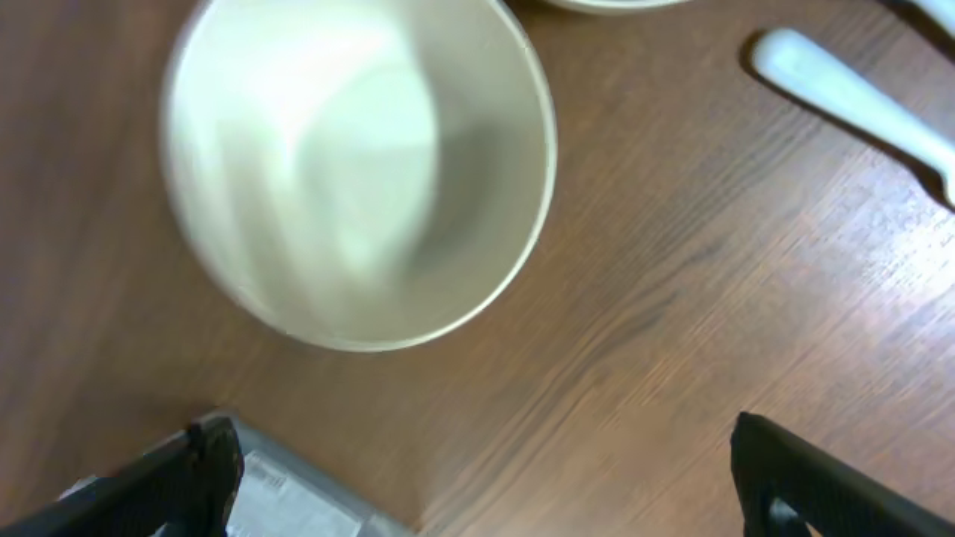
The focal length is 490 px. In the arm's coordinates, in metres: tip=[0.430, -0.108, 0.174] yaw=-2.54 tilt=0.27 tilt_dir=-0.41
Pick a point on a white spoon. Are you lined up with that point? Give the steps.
White spoon: pixel (794, 64)
Going straight down, the gripper lands at: (522, 266)
Error right in the picture ≈ 0.124 m
Error up in the picture ≈ 0.101 m
Picture right, in the arm's axes = (cos(yaw), sin(yaw)) = (cos(-2.54), sin(-2.54)) = (-0.824, -0.566)
Picture up, in the arm's axes = (-sin(yaw), cos(yaw)) = (0.566, -0.824)
Move = error right × picture right + error up × picture up = 0.124 × (-0.824, -0.566) + 0.101 × (0.566, -0.824) = (-0.045, -0.153) m
Goal = tip + move = (0.430, -0.108) + (-0.045, -0.153) = (0.385, -0.261) m
Distance to move = √((-0.045)² + (-0.153)²) = 0.159 m
Lined up (within 0.02 m)? 0.159 ≥ 0.02, so no
